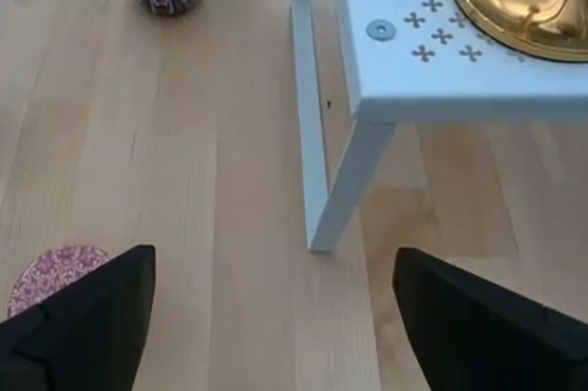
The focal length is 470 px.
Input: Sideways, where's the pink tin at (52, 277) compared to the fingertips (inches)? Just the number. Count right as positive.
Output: -4.2
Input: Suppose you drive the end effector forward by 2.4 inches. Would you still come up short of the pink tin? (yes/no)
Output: Yes.
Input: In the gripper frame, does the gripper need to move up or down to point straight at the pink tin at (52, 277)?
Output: down
